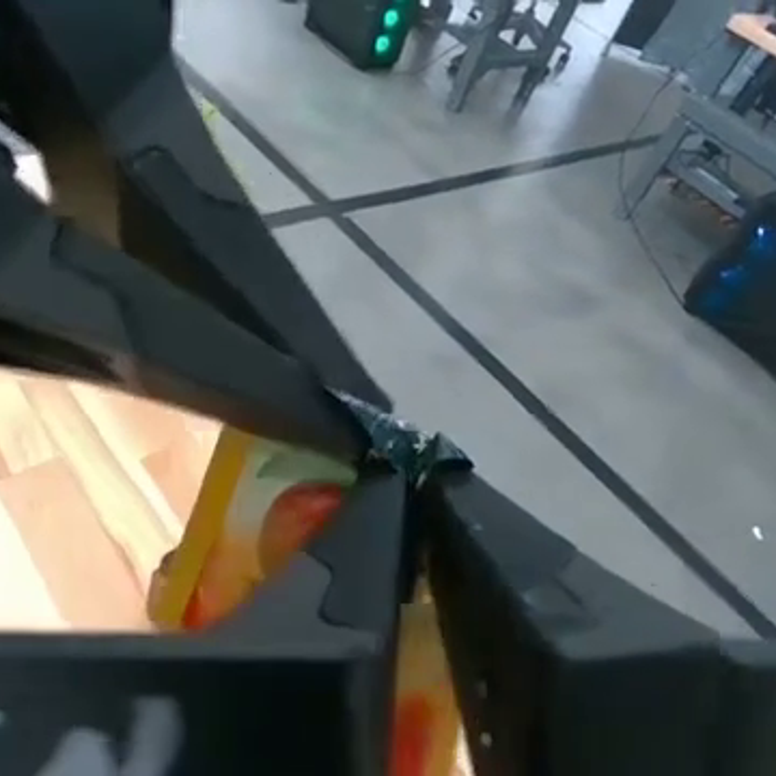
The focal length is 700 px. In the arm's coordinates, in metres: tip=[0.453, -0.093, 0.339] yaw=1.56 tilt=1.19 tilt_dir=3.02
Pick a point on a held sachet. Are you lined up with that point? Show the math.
Held sachet: pixel (255, 529)
Going straight down, the gripper lands: below the picture
Error right in the picture ≈ -0.020 m
Error up in the picture ≈ 0.007 m
Picture right, in the arm's axes = (cos(yaw), sin(yaw)) = (cos(1.56), sin(1.56)) = (0.011, 1.000)
Picture up, in the arm's axes = (-sin(yaw), cos(yaw)) = (-1.000, 0.011)
Move = error right · picture right + error up · picture up = -0.020 · (0.011, 1.000) + 0.007 · (-1.000, 0.011) = (-0.007, -0.020) m
Goal = tip + move = (0.453, -0.093) + (-0.007, -0.020) = (0.446, -0.113) m
Length of the move = √((-0.007)² + (-0.020)²) = 0.021 m
Lined up (within 0.02 m)? 0.021 ≥ 0.02, so no
